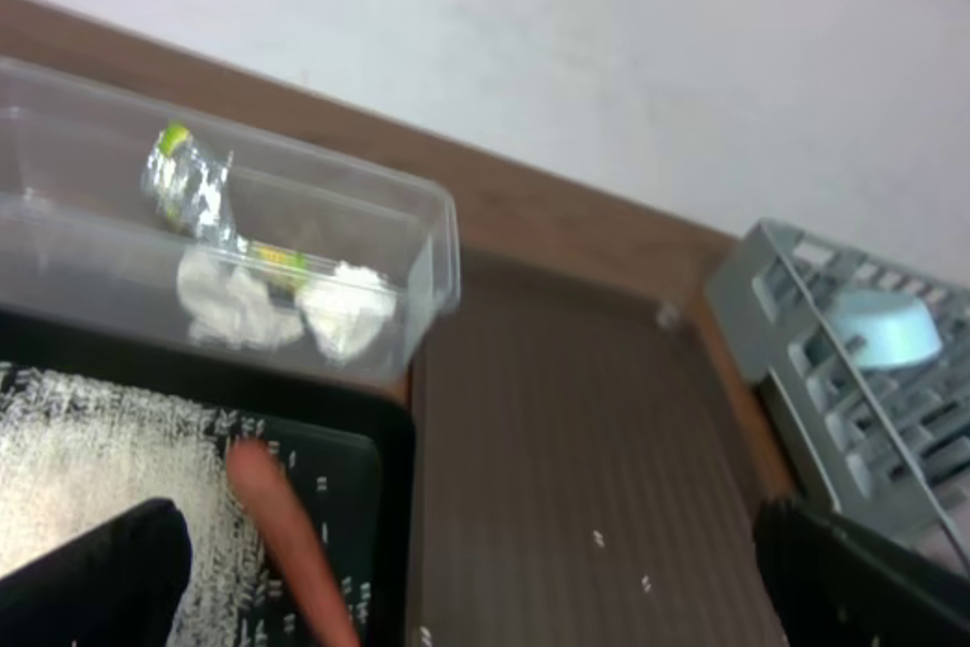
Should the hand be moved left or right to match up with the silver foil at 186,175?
Left
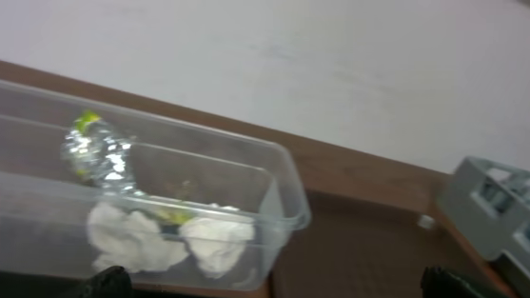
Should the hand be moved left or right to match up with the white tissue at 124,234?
Left
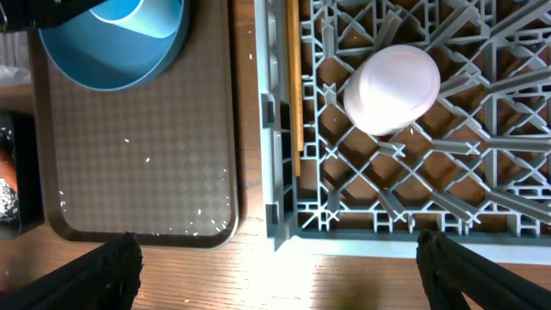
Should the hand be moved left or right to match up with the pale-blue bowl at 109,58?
Left
